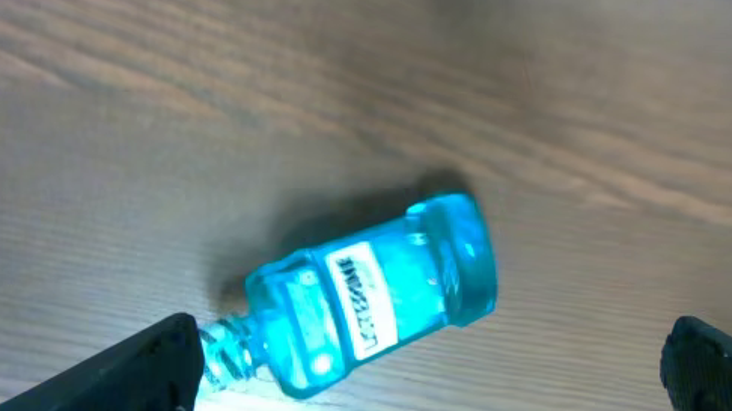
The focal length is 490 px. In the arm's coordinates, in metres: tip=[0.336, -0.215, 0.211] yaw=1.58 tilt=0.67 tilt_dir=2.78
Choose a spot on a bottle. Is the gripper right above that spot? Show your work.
Bottle: pixel (369, 297)
Spot straight below the gripper: (338, 284)
Offset right in the picture ≈ 0.016 m
Offset up in the picture ≈ -0.007 m
Picture right, in the arm's axes = (cos(yaw), sin(yaw)) = (cos(1.58), sin(1.58)) = (-0.009, 1.000)
Picture up, in the arm's axes = (-sin(yaw), cos(yaw)) = (-1.000, -0.009)
Move = offset right · picture right + offset up · picture up = 0.016 · (-0.009, 1.000) + (-0.007) · (-1.000, -0.009) = (0.007, 0.016) m
New position = tip + move = (0.336, -0.215) + (0.007, 0.016) = (0.343, -0.199) m
Distance to move = √(0.007² + 0.016²) = 0.017 m
Lined up (within 0.02 m)? 0.017 < 0.02, so yes
